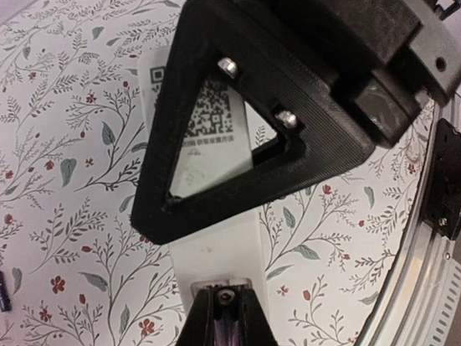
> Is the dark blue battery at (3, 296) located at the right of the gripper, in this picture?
No
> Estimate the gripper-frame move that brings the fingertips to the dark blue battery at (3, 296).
Left: 22.1 cm, down: 12.6 cm, forward: 6.1 cm
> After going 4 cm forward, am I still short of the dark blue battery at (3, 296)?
Yes
